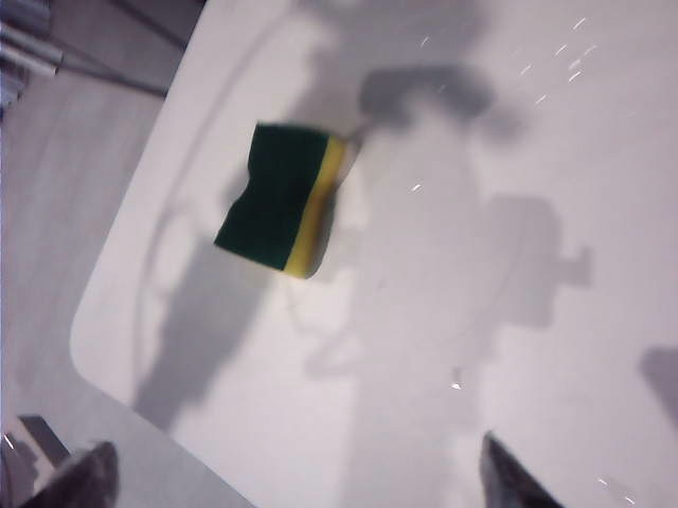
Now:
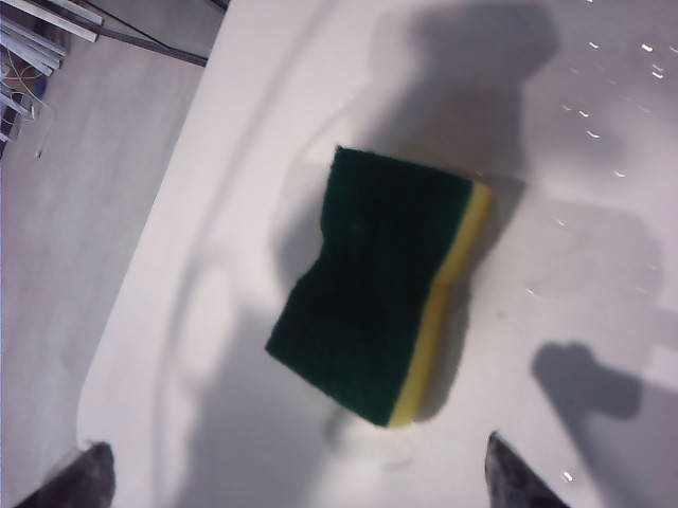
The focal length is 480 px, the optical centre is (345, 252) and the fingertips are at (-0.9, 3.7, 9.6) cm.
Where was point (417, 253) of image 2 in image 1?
[301, 177]
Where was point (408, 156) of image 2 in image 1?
[299, 127]
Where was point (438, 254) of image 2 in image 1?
[313, 177]
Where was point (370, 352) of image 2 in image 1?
[274, 233]
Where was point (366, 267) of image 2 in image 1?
[273, 187]
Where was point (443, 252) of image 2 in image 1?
[315, 175]
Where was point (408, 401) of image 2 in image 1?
[298, 259]
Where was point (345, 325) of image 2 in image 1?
[261, 220]
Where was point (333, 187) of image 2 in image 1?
[254, 145]
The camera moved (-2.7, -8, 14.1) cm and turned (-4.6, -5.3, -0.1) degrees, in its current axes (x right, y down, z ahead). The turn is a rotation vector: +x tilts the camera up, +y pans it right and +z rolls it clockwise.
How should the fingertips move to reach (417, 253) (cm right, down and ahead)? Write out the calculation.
Same point in image 1: (301, 177)
Lens distortion: small
With the camera's turn undone = (301, 177) rotated by (4.6, 5.3, 0.1) degrees = (345, 137)
Parallax in y = 137 - 253 = -116 px
Pixels from centre = 137 - 252 = -115 px
Depth = (focal length * move down - pixels from centre * move ahead) / parallax = (480 * (-8) - (-115) * 14.1) / (-116) = (-3840 - (-1621.5)) / (-116) = -2218.5 / (-116) = 19.1 cm
Right of the camera = (x - centre x) * depth / focal length = (417 - 345) * 19.1 / 480 = 2.9 cm
Down from the camera = (y - centre y) * depth / focal length = (253 - 252) * 19.1 / 480 = 0.0 cm
Offset = (right, down, depth) - fingertips = (2.9, 0.0, 19.1) - (-0.9, 3.7, 9.6) = (3.8, -3.7, 9.5) cm
Between the fingers? no
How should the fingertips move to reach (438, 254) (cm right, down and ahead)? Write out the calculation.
Same point in image 1: (313, 177)
Lens distortion: small
With the camera's turn undone = (313, 177) rotated by (4.6, 5.3, 0.1) degrees = (357, 137)
Parallax in y = 137 - 254 = -117 px
Pixels from centre = 137 - 252 = -115 px
Depth = (focal length * move down - pixels from centre * move ahead) / parallax = (480 * (-8) - (-115) * 14.1) / (-117) = (-3840 - (-1621.5)) / (-117) = -2218.5 / (-117) = 19.0 cm
Right of the camera = (x - centre x) * depth / focal length = (438 - 345) * 19.0 / 480 = 3.7 cm
Down from the camera = (y - centre y) * depth / focal length = (254 - 252) * 19.0 / 480 = 0.1 cm
Offset = (right, down, depth) - fingertips = (3.7, 0.1, 19.0) - (-0.9, 3.7, 9.6) = (4.6, -3.6, 9.4) cm
Between the fingers? no
